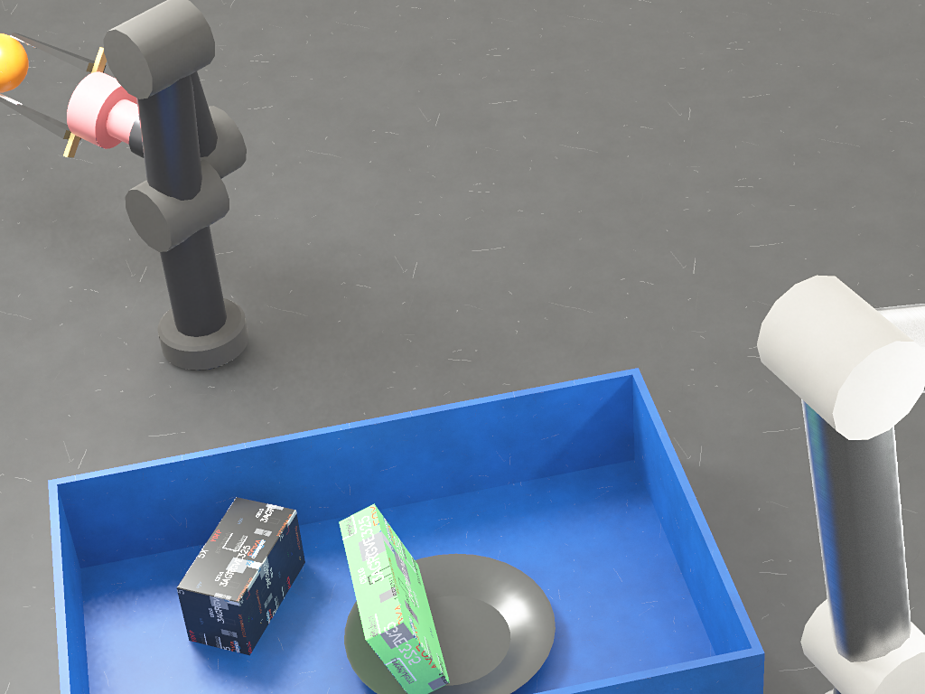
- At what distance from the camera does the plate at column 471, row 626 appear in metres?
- It's 1.88 m away.
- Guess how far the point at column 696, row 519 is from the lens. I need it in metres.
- Looks like 1.81 m.
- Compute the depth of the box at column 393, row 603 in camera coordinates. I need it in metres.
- 1.75 m or so.
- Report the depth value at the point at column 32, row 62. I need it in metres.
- Estimated at 2.80 m.
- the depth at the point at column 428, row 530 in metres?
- 1.99 m, roughly.
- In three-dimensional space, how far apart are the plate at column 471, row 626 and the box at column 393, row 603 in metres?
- Roughly 0.15 m.
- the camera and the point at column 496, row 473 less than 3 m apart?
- Yep
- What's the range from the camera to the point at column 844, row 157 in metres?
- Depth: 2.46 m.
